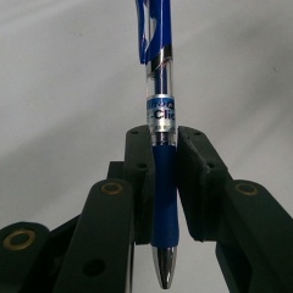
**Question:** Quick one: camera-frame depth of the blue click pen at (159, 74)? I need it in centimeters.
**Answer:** It's roughly 9.6 centimeters from the lens.

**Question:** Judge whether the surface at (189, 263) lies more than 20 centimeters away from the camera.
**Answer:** no

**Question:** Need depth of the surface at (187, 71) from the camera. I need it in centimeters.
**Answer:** That's 19.4 centimeters.

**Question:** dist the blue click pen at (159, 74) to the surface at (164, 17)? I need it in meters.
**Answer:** I get 0.020 meters.

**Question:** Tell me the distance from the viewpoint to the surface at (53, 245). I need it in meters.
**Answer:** Approximately 0.064 meters.

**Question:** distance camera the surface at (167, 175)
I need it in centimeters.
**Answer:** Looks like 9.7 centimeters.

